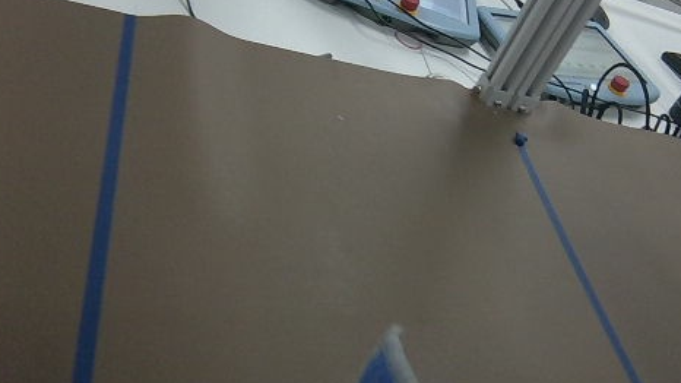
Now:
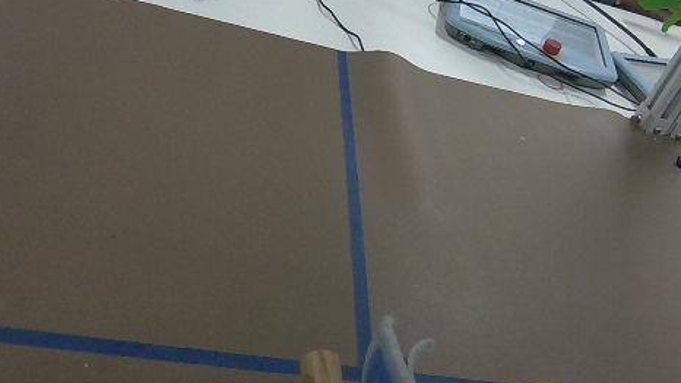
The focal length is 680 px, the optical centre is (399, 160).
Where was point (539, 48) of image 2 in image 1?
[396, 3]
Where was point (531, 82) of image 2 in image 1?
[386, 41]
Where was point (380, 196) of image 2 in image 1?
[142, 200]
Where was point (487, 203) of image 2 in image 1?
[280, 201]
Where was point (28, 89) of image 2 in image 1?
out of view
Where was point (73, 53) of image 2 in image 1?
out of view
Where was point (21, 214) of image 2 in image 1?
out of view
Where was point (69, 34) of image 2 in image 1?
out of view
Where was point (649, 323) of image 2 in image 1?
[449, 334]
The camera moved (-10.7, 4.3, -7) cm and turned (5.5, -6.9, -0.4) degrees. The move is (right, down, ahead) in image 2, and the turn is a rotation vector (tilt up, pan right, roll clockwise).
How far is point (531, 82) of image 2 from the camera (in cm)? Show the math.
In image 1: (386, 41)
Lens distortion: small
With the camera's turn undone = (386, 41) rotated by (-5.5, 6.9, 0.4) degrees = (468, 107)
Parallax in x = 468 - 531 = -63 px
Pixels from centre = 468 - 399 = 69 px
Depth = (focal length × move right - pixels from centre × move ahead) / parallax = (680 × (-10.7) - 69 × (-7)) / (-63) = (-7276 - (-483)) / (-63) = -6793 / (-63) = 107.8 cm
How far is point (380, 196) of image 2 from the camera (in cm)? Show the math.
In image 1: (142, 200)
Lens distortion: small
With the camera's turn undone = (142, 200) rotated by (-5.5, 6.9, 0.4) degrees = (229, 262)
Parallax in x = 229 - 380 = -151 px
Pixels from centre = 229 - 399 = -170 px
Depth = (focal length × move right - pixels from centre × move ahead) / parallax = (680 × (-10.7) - (-170) × (-7)) / (-151) = (-7276 - 1190) / (-151) = -8466 / (-151) = 56.1 cm
